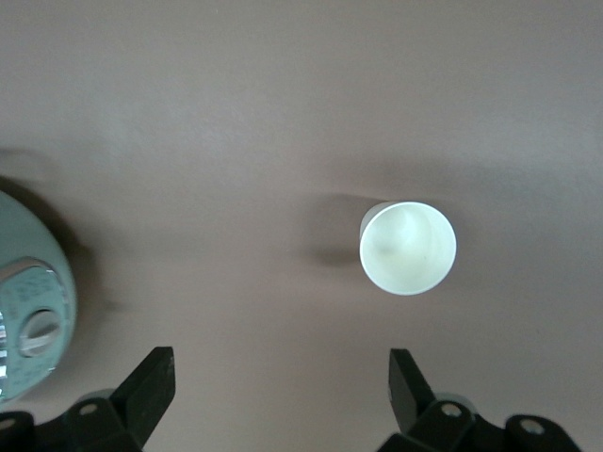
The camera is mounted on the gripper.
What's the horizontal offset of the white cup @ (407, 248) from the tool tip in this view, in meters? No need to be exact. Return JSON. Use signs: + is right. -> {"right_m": 0.11}
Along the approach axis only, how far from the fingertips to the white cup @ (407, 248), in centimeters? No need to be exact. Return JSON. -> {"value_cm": 21}
